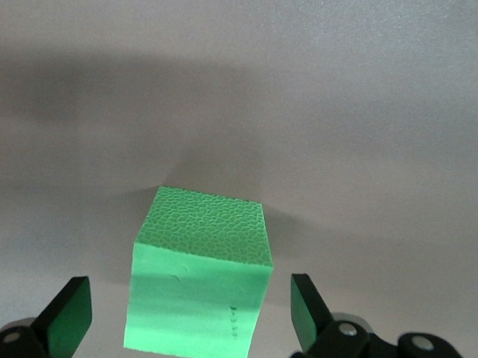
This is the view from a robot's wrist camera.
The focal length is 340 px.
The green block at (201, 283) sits 2.0 cm from the gripper's fingertips.
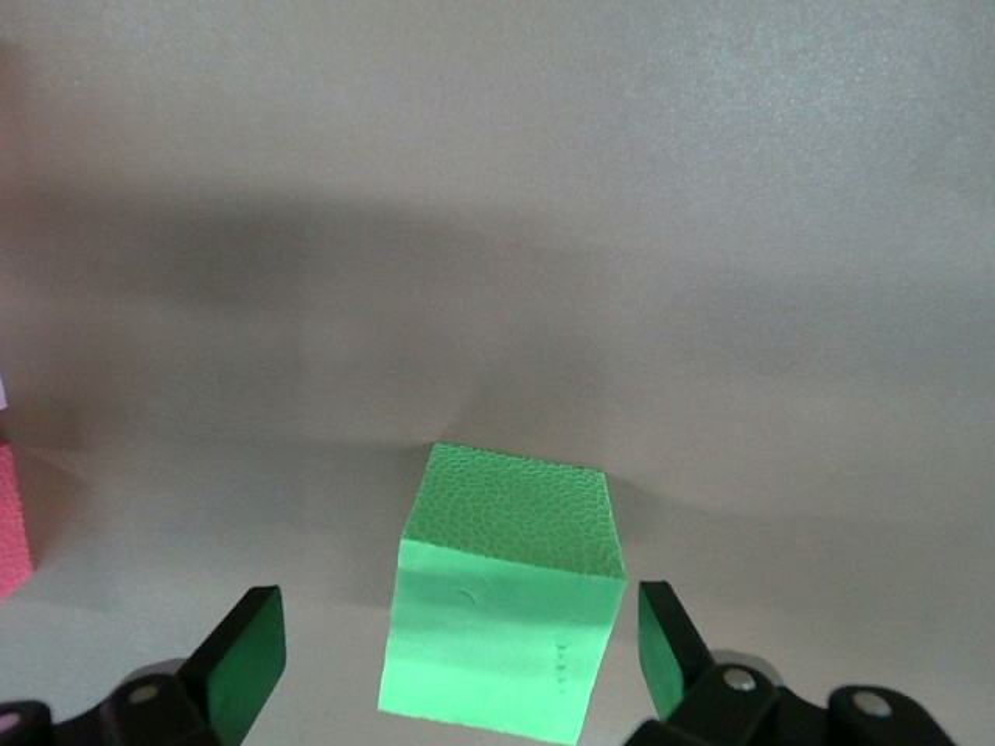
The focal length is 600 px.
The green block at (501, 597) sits 1.3 cm from the gripper's fingertips.
